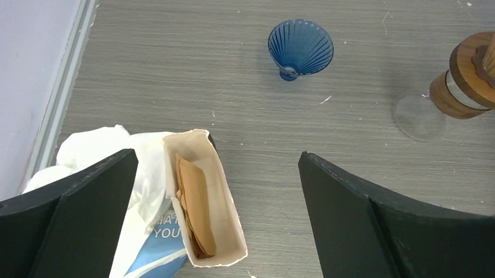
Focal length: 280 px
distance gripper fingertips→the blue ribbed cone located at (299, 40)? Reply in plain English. The gap is 0.346 metres.
